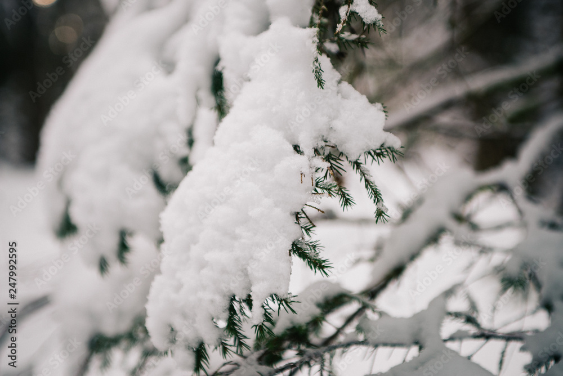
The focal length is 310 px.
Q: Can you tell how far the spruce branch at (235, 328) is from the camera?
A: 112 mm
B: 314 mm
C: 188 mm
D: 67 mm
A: B
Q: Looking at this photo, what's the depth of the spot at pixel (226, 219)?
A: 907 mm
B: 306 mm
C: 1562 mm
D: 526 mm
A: B
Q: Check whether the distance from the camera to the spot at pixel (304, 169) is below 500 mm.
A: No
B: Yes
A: B
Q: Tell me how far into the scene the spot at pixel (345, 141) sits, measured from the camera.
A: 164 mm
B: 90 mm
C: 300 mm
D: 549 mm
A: C
